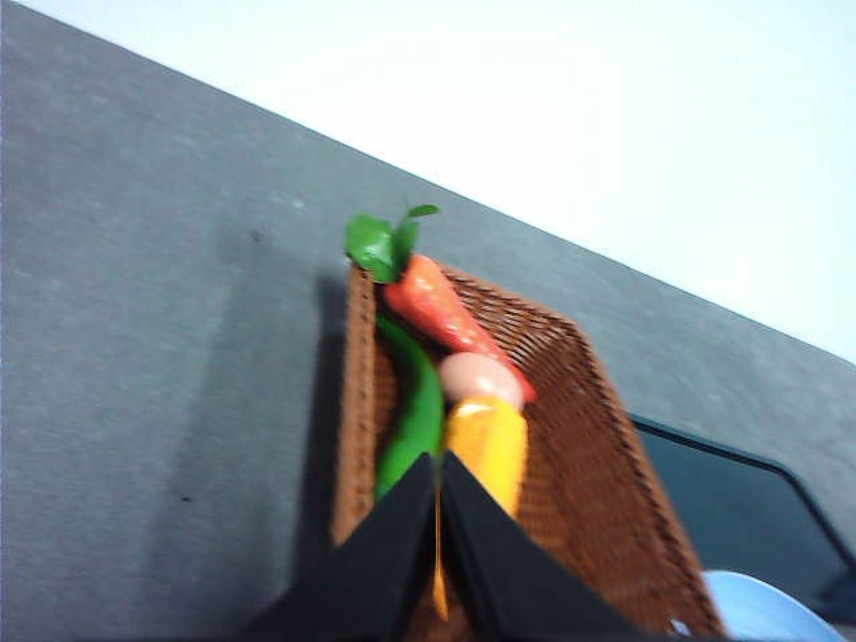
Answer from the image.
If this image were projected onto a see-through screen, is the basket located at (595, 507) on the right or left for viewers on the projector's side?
right
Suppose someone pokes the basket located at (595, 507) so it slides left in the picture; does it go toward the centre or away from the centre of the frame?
toward the centre
